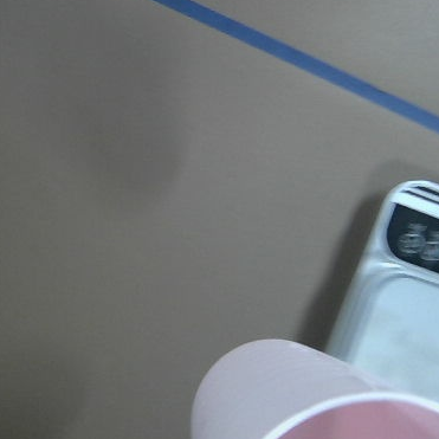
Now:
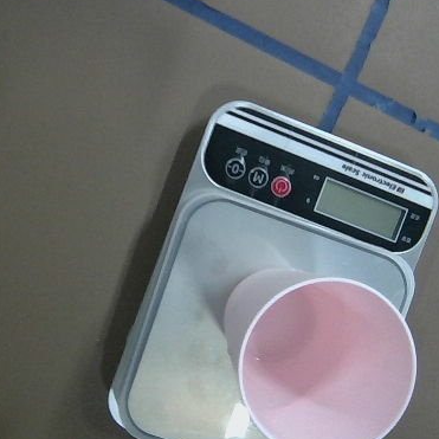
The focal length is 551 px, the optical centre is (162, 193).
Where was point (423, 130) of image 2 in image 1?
out of view
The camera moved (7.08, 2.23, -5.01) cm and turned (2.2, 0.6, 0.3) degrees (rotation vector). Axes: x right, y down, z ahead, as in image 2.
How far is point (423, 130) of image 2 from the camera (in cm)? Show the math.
Match in image 1: out of view, so can't triangulate
Depth by eye ~ 41.2 cm
